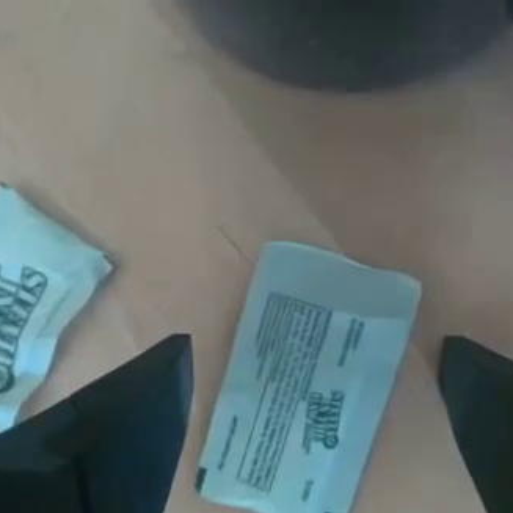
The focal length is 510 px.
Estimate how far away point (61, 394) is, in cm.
12.3
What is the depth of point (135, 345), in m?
0.12
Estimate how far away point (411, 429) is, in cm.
10.8
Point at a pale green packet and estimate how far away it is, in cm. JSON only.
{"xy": [331, 306], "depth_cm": 11.0}
